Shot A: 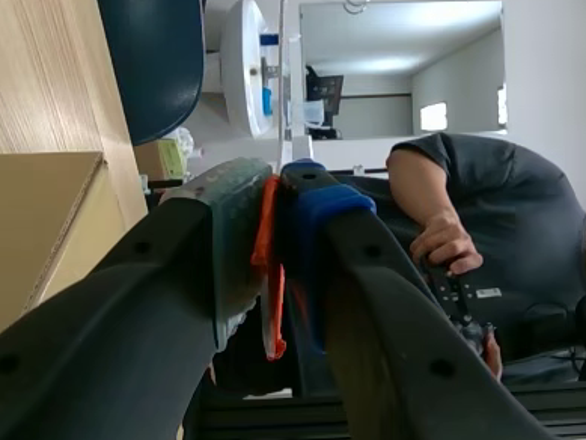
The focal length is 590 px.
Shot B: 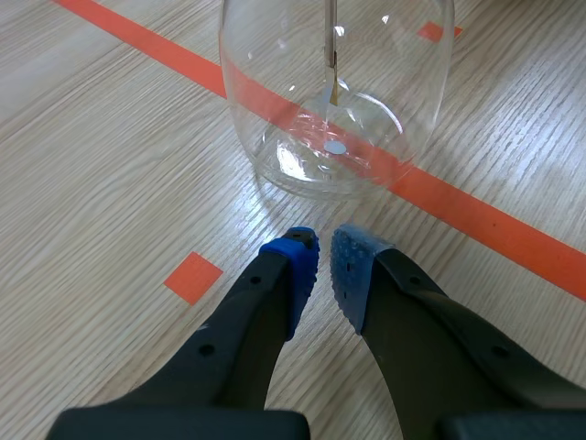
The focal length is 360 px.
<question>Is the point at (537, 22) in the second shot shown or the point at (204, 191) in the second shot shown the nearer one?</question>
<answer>the point at (204, 191) in the second shot shown</answer>
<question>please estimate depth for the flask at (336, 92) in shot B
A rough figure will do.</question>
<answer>0.2 m</answer>
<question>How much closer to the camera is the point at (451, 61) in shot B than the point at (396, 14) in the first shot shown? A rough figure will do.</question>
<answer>2.5 m</answer>
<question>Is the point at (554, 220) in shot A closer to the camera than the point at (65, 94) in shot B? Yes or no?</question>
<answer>no</answer>
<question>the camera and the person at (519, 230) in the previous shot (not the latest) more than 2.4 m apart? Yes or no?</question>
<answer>no</answer>
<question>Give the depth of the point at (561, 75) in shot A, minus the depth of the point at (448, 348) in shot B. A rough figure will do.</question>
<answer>2.5 m</answer>
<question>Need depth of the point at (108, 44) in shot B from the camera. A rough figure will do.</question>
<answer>0.3 m</answer>
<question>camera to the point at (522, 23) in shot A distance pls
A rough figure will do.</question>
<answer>2.6 m</answer>
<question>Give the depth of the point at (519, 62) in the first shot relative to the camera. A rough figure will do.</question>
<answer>2.6 m</answer>
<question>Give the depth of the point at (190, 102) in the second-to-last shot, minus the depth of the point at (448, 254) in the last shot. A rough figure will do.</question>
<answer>0.5 m</answer>
